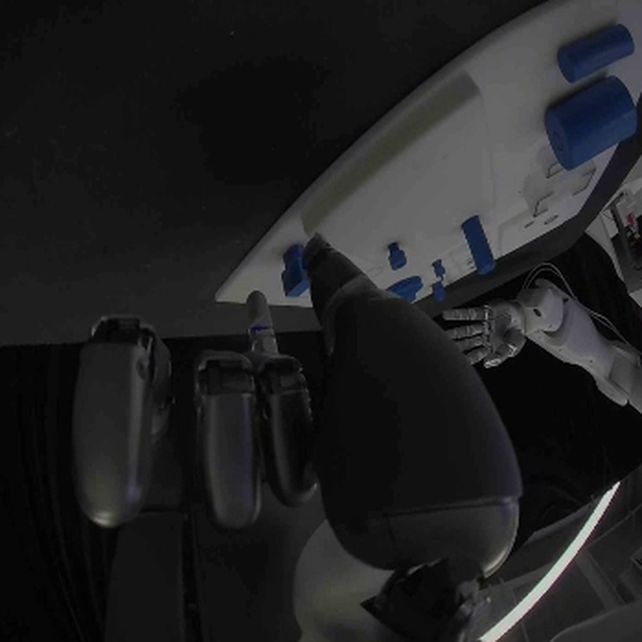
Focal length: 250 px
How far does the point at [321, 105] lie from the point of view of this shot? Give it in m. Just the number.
0.104
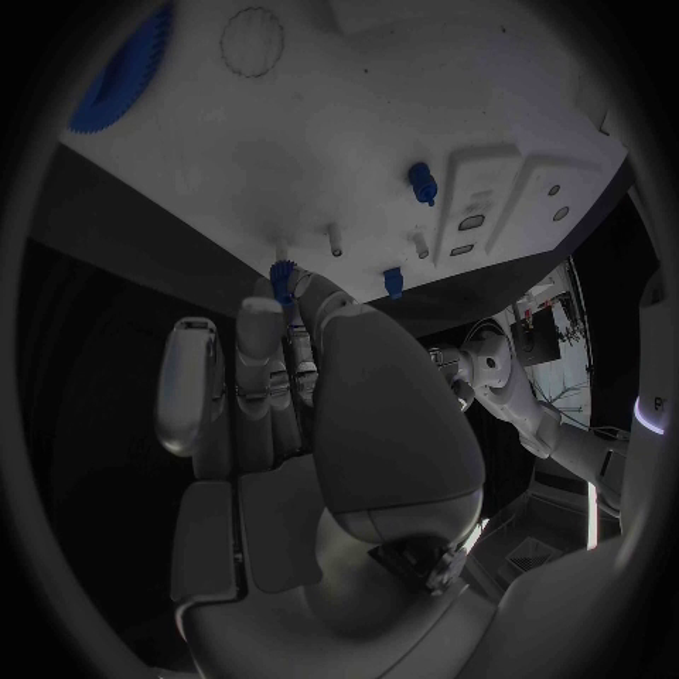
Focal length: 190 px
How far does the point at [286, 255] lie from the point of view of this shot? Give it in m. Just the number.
0.139
